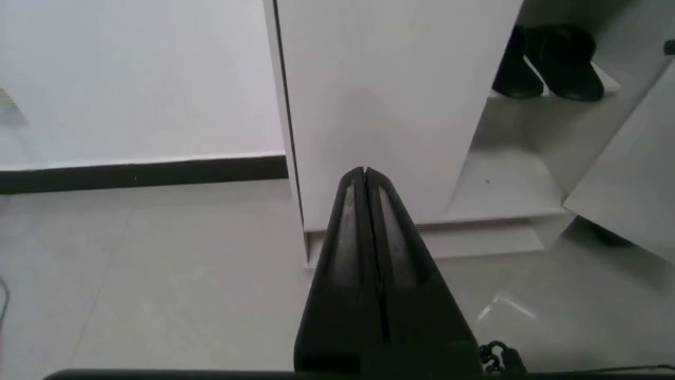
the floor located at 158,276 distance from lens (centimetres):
72.4
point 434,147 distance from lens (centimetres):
50.7
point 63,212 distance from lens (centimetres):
82.2
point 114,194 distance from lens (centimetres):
85.3
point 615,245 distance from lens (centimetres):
78.3
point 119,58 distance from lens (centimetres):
65.6
